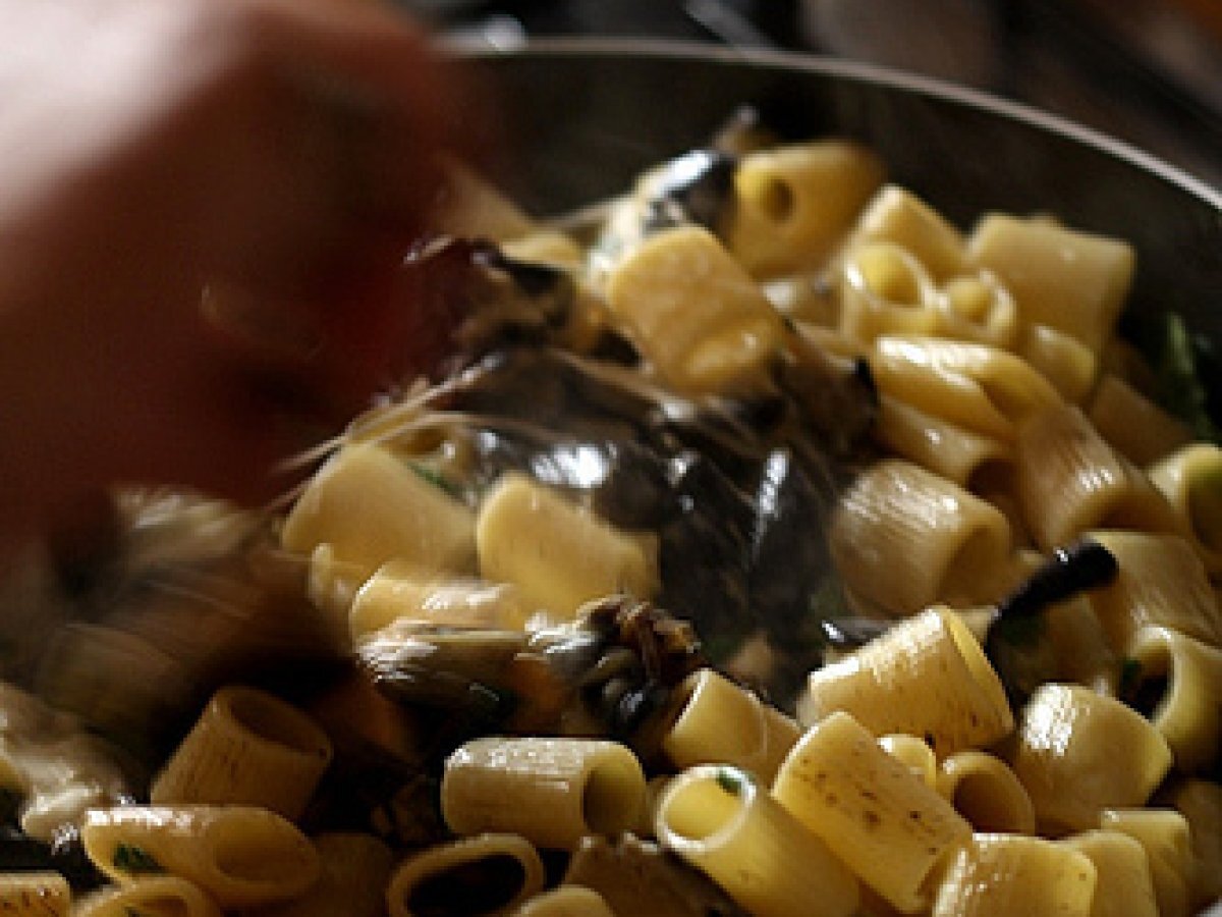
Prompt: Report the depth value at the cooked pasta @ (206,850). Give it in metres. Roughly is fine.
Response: 0.35 m

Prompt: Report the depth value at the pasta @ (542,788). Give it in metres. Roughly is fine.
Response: 0.36 m

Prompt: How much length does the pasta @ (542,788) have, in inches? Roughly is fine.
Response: 1 in

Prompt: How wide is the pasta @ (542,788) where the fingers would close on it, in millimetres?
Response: 13 mm

